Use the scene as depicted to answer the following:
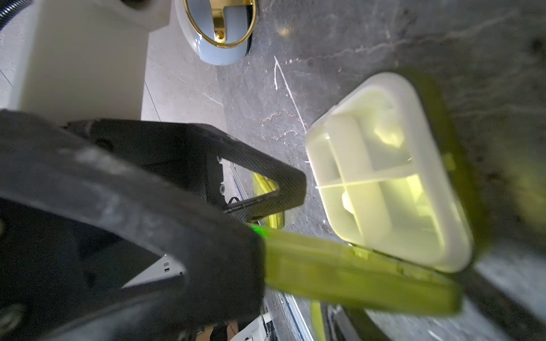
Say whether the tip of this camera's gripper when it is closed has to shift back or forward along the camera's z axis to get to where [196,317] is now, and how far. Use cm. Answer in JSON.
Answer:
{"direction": "back", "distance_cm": 4.9}

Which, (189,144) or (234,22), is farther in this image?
(234,22)

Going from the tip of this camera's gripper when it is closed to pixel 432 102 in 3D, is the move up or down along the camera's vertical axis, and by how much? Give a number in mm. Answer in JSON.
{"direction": "up", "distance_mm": 73}

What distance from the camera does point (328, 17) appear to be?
10.0cm

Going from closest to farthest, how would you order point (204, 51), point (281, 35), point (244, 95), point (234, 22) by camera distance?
1. point (281, 35)
2. point (234, 22)
3. point (204, 51)
4. point (244, 95)

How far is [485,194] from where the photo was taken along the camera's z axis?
6.1 cm

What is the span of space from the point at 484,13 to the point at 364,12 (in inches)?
1.63

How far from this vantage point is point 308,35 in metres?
0.119

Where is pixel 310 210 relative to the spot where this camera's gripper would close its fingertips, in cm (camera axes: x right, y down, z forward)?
(4.4, -1.5, 8.7)

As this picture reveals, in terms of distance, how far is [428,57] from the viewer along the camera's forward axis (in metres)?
0.065

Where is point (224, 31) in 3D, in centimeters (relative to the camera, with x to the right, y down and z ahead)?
(-3.5, -11.6, 17.1)

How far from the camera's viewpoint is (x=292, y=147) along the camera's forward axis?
18.2 centimetres

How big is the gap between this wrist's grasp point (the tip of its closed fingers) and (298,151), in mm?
108

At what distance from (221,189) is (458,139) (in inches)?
4.61

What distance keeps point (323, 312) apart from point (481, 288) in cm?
5.8

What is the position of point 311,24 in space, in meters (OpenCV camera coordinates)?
(0.029, -0.081, 0.113)

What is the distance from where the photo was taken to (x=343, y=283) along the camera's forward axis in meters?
0.062

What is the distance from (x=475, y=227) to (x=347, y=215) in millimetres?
48

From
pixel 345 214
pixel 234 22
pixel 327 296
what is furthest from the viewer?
pixel 234 22

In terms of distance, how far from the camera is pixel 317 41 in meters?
0.113

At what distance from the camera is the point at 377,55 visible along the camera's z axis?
0.267ft

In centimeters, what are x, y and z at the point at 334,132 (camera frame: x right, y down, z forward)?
(3.5, -1.7, 9.4)

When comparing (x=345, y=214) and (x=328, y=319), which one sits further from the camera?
(x=345, y=214)

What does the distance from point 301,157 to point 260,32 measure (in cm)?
11.5

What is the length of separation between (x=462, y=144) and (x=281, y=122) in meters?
0.142

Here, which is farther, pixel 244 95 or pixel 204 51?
pixel 244 95

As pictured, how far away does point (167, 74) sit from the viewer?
49.7cm
